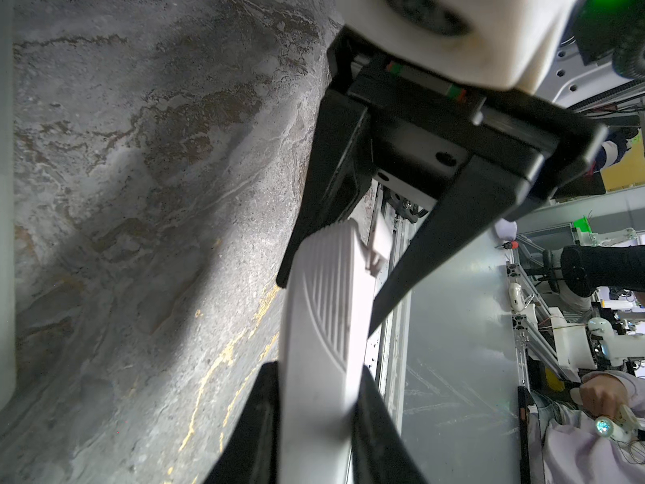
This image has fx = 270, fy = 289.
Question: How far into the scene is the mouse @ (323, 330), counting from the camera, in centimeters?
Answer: Roughly 8 centimeters.

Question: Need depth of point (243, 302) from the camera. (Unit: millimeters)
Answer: The depth is 191 millimeters.

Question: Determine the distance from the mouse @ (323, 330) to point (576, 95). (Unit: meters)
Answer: 0.35 meters

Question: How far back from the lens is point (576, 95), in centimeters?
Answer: About 26 centimeters from the camera.

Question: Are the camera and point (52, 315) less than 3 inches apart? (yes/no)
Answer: No

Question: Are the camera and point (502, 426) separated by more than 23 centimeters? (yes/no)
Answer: Yes

